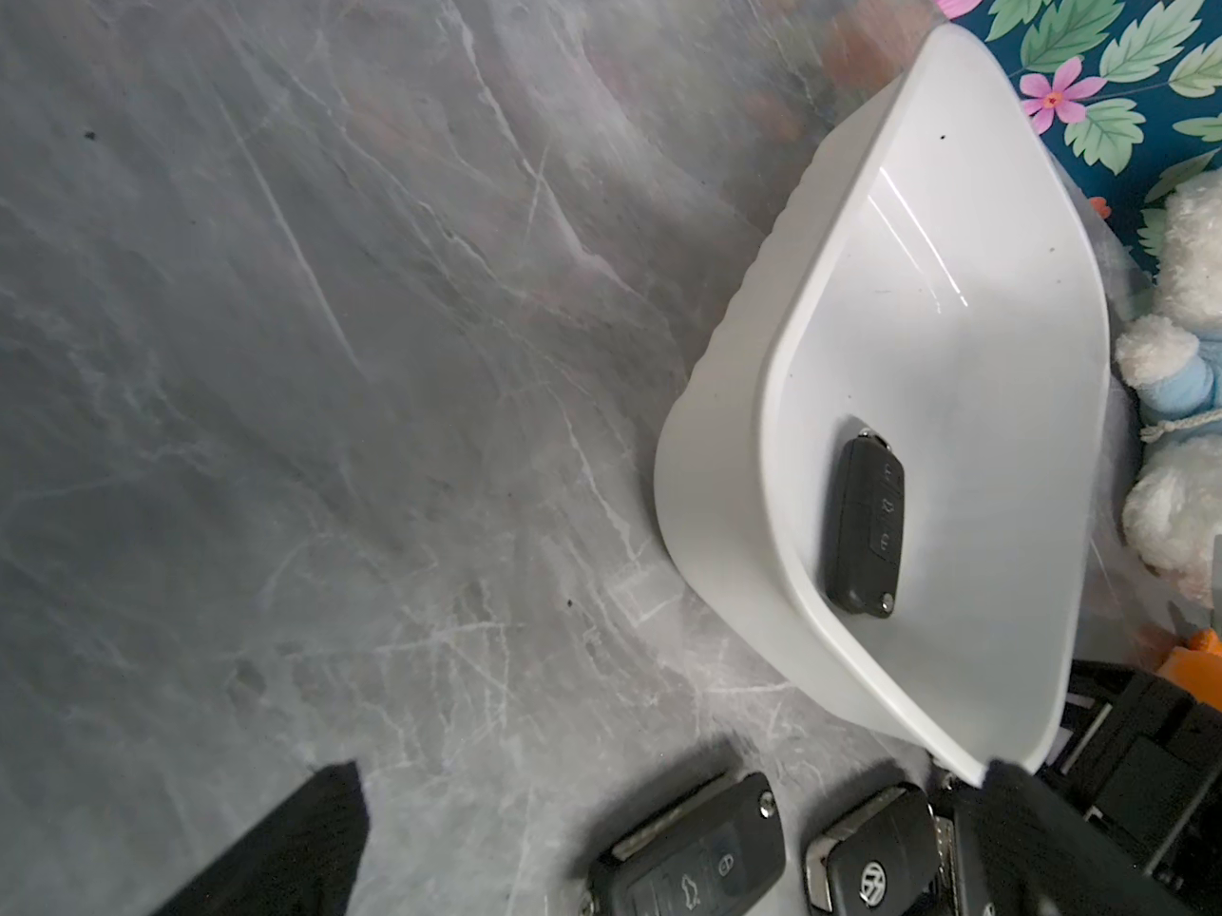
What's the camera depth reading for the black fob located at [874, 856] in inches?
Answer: 8.7 inches
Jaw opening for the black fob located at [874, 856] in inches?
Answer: 1.6 inches
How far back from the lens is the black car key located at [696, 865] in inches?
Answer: 7.0 inches
